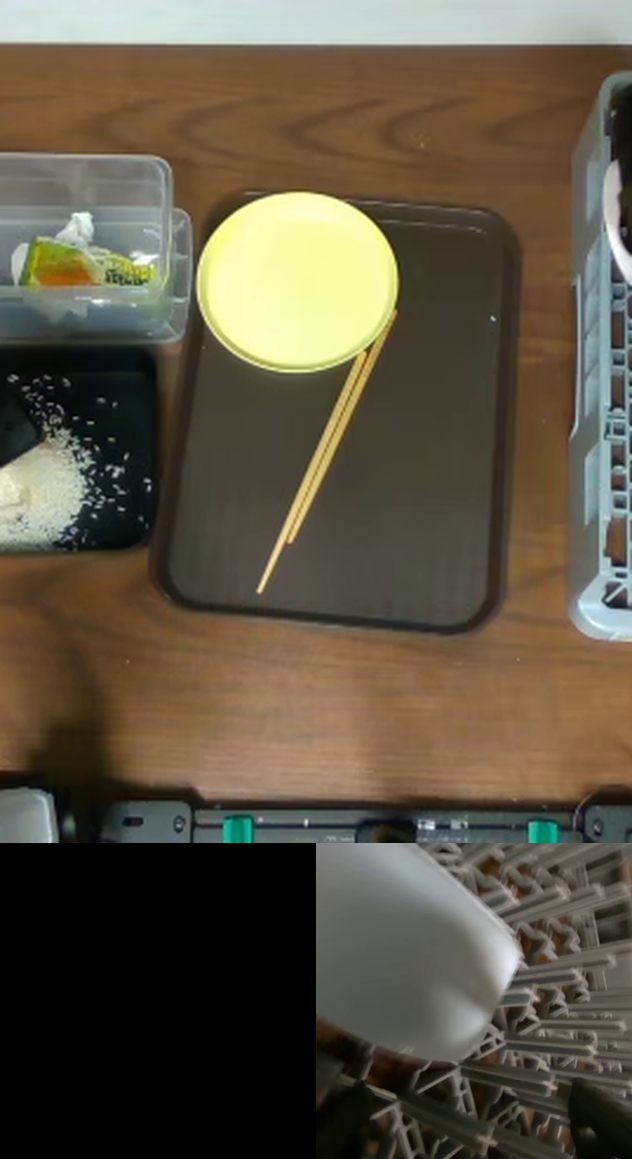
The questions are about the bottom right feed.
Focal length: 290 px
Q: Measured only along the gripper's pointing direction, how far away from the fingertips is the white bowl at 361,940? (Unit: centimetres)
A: 0.8 cm
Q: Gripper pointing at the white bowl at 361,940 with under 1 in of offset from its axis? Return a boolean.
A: False
